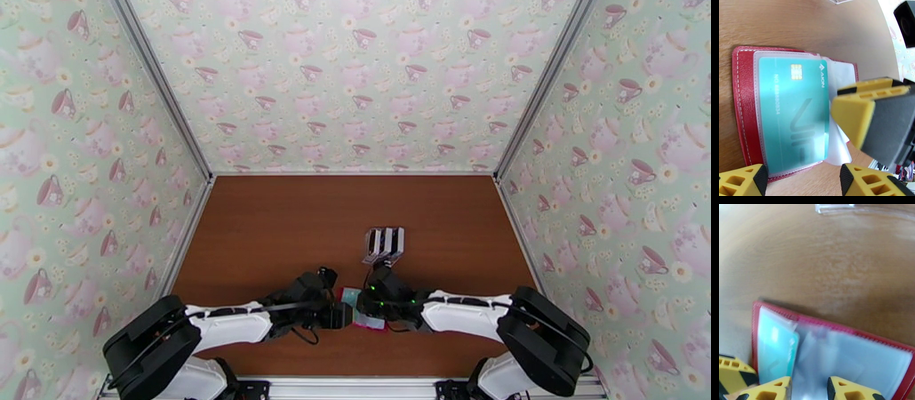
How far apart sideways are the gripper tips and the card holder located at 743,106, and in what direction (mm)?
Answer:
41 millimetres left
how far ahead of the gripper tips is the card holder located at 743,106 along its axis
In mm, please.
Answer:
~12 millimetres
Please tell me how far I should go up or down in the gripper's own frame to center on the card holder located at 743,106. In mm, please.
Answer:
44 millimetres up
